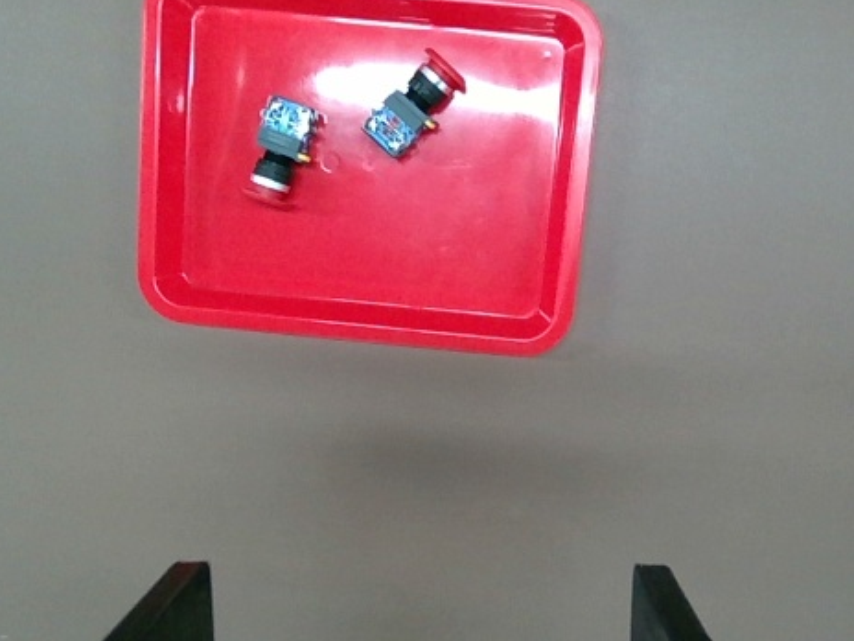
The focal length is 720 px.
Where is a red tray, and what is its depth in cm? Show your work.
Position in the image: (426, 229)
Opposite edges: (141, 138), (588, 178)
Span in the image = √((588 - 141)² + (178 - 138)²) = 449 px
Real span ≈ 33.2 cm
Distance from the camera = focal length · real span / span in the image = 720 · 33.2 / 449 = 53.2 cm
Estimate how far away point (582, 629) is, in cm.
60.6
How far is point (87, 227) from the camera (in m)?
0.567
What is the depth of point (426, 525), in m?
0.596
